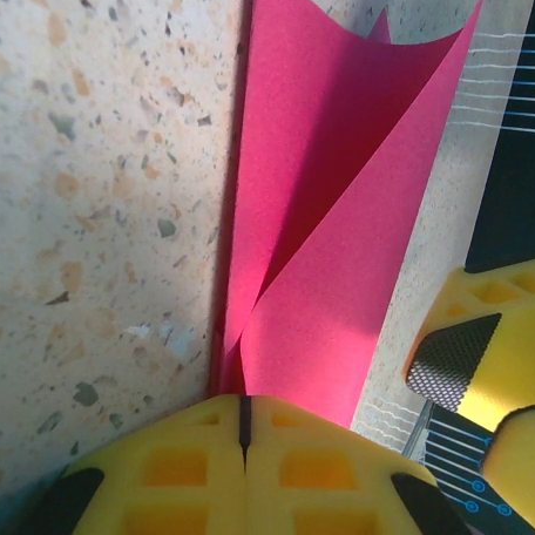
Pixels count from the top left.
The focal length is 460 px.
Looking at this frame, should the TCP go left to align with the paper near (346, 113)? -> no
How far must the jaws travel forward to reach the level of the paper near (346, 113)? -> 0.043 meters forward.
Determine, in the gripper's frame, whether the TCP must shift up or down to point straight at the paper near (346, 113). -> Up.
